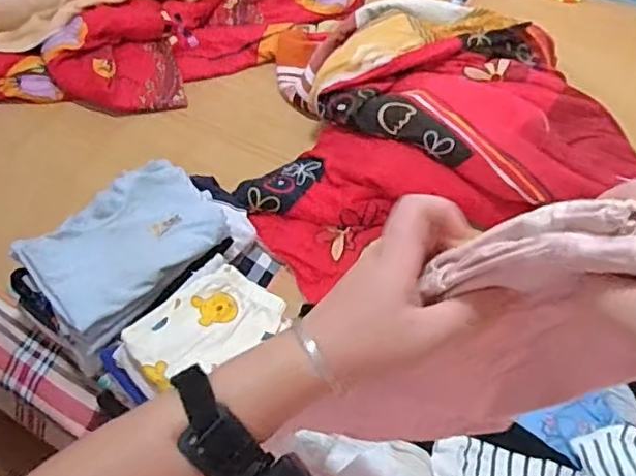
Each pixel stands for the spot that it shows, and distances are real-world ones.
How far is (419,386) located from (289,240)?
66.7 centimetres

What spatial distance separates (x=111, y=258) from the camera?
2.943 feet

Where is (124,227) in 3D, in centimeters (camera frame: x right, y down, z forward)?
(-31.2, -1.6, 94.2)

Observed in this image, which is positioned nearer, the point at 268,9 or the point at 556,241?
the point at 556,241

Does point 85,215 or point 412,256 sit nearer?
point 412,256

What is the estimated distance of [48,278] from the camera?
847 millimetres

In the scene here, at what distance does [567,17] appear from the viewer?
165.4 centimetres

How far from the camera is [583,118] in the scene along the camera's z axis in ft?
3.996

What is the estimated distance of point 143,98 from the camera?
1.280 m

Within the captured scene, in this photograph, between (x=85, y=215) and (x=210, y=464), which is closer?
(x=210, y=464)

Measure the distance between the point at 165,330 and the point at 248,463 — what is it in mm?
469

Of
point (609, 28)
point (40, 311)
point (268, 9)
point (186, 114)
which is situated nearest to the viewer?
point (40, 311)

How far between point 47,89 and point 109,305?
0.657m

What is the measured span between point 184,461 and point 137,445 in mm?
29

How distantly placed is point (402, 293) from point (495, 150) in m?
0.788

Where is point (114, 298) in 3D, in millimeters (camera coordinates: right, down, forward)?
(-297, 89, 848)

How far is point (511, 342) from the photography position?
39.4 cm

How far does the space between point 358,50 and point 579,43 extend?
2.266ft

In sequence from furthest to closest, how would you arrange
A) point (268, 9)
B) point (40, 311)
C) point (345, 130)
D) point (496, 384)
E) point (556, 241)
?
point (268, 9), point (345, 130), point (40, 311), point (496, 384), point (556, 241)

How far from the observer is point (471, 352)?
1.311ft

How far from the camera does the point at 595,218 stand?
0.305 meters

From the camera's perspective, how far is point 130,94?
1.277 m

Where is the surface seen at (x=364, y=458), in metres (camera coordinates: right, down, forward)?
(0.052, 0.269, 0.750)
